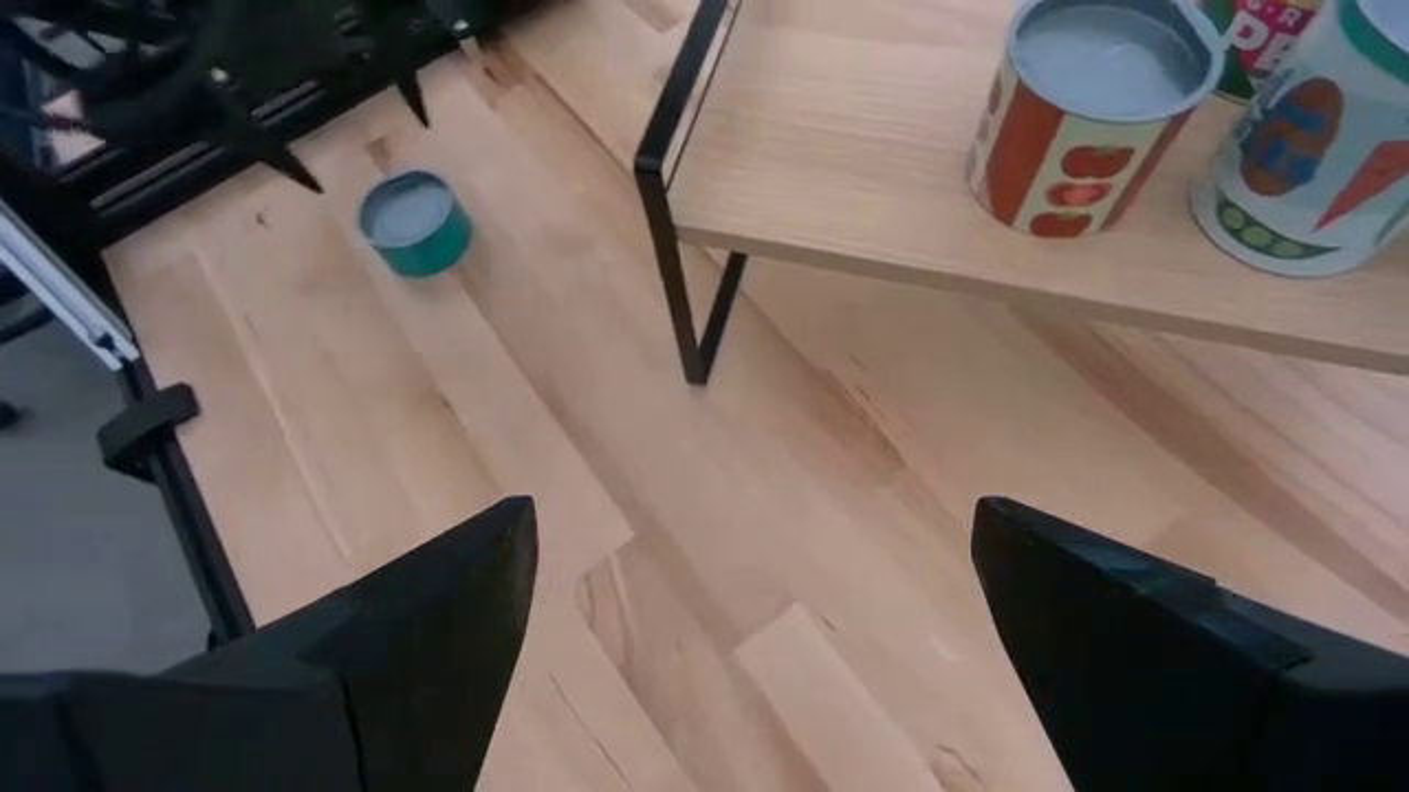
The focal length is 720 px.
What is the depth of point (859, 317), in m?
0.42
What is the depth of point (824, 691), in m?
0.34
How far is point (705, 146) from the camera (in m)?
0.30
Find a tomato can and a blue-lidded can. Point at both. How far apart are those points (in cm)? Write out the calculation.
Tomato can: pixel (1249, 45), depth ≈ 26.4 cm
Blue-lidded can: pixel (412, 221), depth ≈ 45.9 cm
Gap in the image plane ≈ 39.1 cm
Depth gap = 45.9 - 26.4 = 19.5 cm
Distance = √(gap in the image plane² + depth gap²) = √(39.1² + 19.5²) = 43.7 cm
